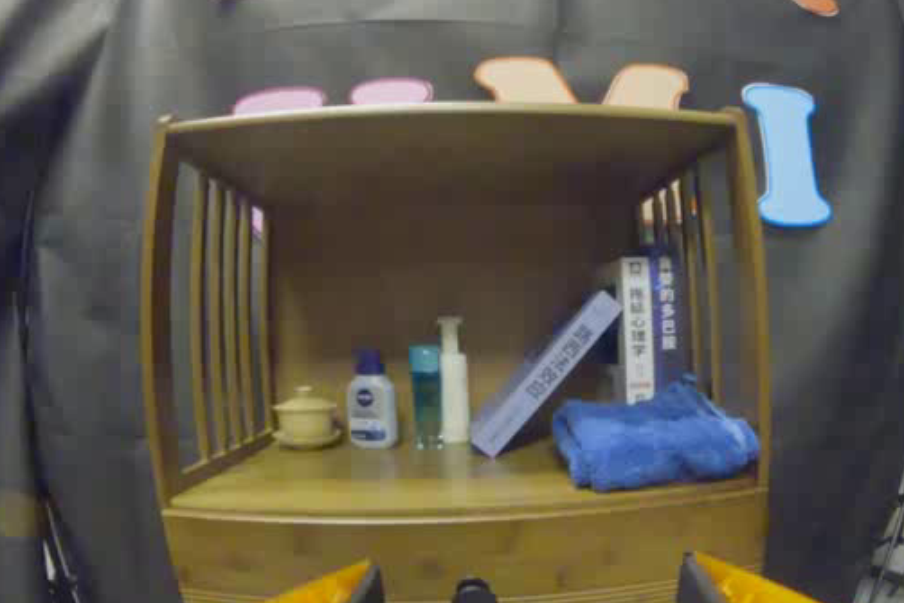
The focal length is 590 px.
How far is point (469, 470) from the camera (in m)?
0.612
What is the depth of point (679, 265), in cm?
69.6
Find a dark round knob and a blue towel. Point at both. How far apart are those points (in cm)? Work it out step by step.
Dark round knob: pixel (472, 596), depth ≈ 44.3 cm
Blue towel: pixel (647, 443), depth ≈ 50.6 cm
Difference across the image ≈ 20.4 cm
Depth difference = 50.6 - 44.3 = 6.3 cm
Total distance = sqrt(difference across the image^2 + depth difference^2) = sqrt(20.4^2 + 6.3^2) = 21.4 cm
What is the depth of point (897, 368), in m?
1.027
